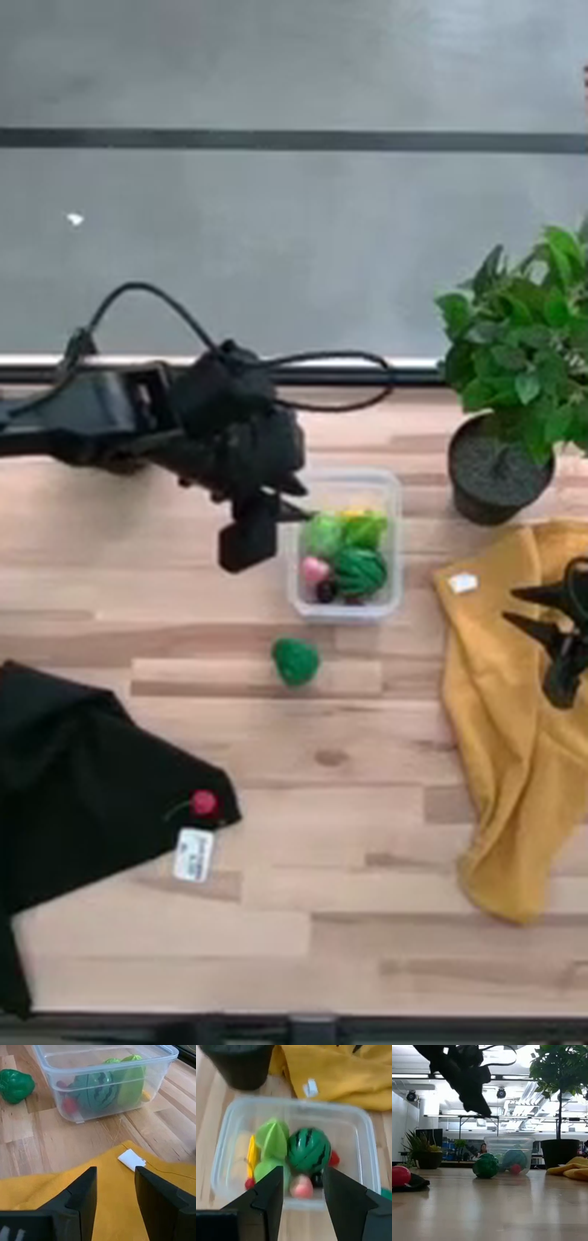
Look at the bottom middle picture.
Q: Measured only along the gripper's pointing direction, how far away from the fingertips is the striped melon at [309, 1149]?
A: About 107 mm
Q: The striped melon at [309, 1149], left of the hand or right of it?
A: Right
